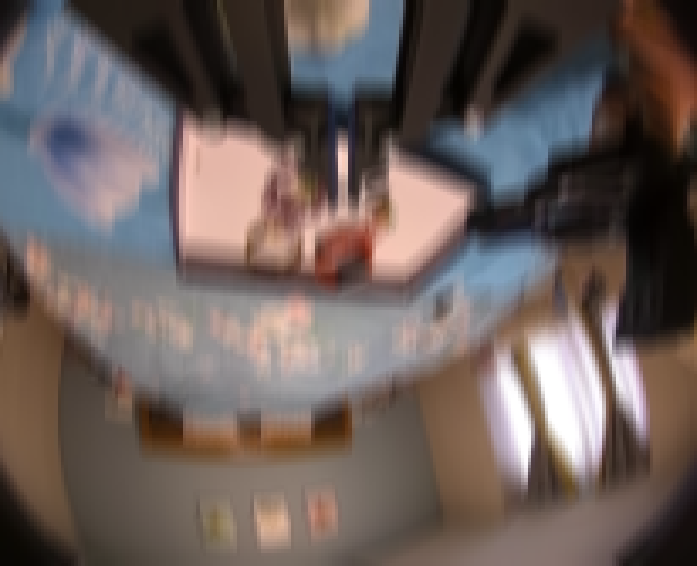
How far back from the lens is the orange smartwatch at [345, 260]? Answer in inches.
12.8
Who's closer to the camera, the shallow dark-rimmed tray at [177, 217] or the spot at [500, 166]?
shallow dark-rimmed tray at [177, 217]
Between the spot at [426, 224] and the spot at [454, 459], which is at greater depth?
spot at [454, 459]
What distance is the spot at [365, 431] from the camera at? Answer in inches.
87.2
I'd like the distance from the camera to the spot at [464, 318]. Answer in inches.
34.5
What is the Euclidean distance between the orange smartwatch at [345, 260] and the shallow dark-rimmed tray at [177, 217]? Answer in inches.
7.7
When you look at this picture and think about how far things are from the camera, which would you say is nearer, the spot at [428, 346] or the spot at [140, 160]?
spot at [140, 160]
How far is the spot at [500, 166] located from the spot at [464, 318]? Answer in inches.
29.6
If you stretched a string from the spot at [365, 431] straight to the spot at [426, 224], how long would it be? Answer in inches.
100.0
